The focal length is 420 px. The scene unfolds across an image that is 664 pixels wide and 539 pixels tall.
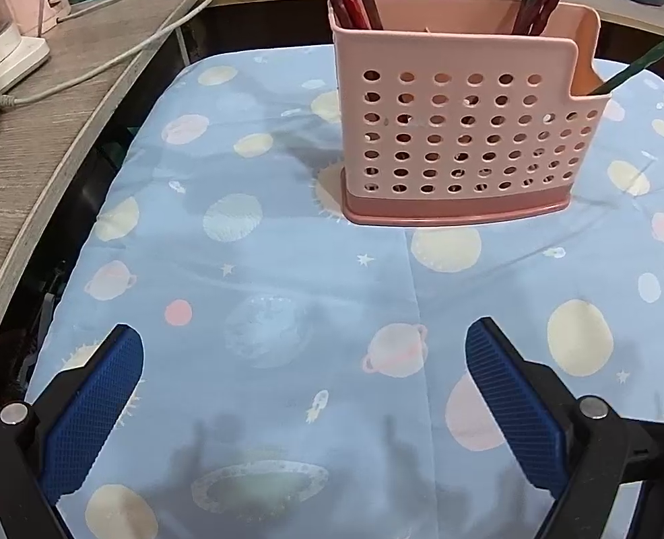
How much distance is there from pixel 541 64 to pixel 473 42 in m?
0.046

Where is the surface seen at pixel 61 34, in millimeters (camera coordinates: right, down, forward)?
(-375, -313, 414)

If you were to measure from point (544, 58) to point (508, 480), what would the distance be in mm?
230

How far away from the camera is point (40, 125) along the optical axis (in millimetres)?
292

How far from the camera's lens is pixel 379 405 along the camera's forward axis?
227 millimetres

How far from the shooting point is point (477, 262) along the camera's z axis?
10.67 inches

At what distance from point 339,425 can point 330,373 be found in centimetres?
3.2

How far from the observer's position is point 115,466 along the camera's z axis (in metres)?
0.206

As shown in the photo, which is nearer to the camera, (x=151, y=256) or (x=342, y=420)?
(x=342, y=420)

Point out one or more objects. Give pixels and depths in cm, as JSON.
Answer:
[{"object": "pink perforated utensil holder", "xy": [465, 124], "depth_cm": 22.2}, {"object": "blue planet-print tablecloth", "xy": [287, 305], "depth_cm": 26.4}]

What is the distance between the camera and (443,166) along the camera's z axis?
0.816ft

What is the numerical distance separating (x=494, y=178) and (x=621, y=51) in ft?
2.320

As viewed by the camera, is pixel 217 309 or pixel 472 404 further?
pixel 217 309

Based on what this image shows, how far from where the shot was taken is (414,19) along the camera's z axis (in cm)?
22.2

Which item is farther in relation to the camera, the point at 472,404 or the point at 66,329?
the point at 66,329

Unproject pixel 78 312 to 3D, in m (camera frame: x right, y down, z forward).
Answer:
(-0.184, 0.038, 0.263)

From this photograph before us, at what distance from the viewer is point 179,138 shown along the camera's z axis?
1.178 feet

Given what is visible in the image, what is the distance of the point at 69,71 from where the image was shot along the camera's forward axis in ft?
1.125
